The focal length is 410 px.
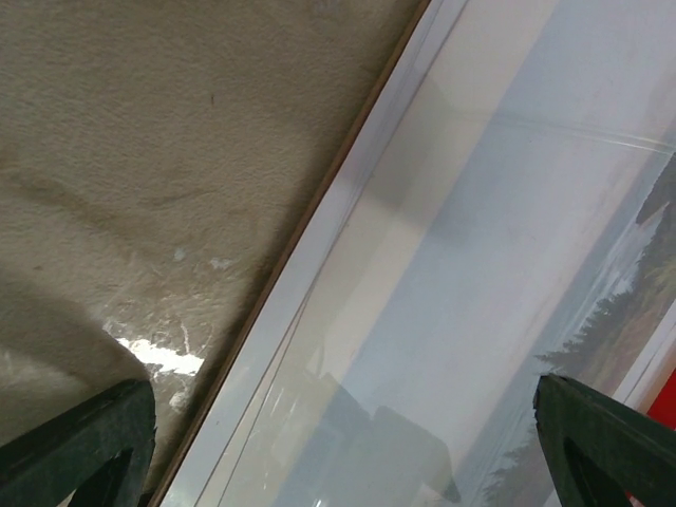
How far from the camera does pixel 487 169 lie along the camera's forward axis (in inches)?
5.06

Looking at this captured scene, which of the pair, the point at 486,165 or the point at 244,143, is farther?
the point at 486,165

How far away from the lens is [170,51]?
0.244ft

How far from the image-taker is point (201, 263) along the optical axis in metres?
0.092

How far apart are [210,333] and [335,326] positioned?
0.036 meters

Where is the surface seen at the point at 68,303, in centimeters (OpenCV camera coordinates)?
(-5.4, 1.0, 8.1)

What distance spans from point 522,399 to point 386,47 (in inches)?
7.01

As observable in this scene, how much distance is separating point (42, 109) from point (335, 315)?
0.266ft

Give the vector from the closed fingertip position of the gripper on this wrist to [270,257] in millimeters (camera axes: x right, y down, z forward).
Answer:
(-18, -33, 6)

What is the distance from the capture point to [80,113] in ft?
0.232

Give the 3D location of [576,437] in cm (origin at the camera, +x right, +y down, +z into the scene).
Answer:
(4.6, 3.5, 7.9)

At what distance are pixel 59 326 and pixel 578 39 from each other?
0.161 m

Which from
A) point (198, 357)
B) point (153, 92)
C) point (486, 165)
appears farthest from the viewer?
point (486, 165)

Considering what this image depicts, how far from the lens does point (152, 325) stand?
0.092 metres

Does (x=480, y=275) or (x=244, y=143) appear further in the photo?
(x=480, y=275)

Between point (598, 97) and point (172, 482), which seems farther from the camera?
point (598, 97)

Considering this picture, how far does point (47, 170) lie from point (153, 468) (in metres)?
0.079

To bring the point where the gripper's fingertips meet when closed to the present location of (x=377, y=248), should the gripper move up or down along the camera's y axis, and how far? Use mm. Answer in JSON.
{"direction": "up", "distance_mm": 36}

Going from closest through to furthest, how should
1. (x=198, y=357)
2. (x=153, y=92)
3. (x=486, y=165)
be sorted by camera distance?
(x=153, y=92), (x=198, y=357), (x=486, y=165)

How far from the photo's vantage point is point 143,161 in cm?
7.9

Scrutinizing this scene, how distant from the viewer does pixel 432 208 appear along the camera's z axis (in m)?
0.122

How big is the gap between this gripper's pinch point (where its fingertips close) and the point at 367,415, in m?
0.054

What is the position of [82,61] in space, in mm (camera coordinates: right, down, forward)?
(-43, -32, 68)

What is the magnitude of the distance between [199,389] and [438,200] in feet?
0.277

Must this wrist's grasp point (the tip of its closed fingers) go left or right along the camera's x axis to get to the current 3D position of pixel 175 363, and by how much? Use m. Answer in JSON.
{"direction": "left", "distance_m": 0.040}

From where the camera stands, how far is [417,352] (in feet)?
0.474

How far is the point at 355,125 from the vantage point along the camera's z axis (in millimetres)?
100
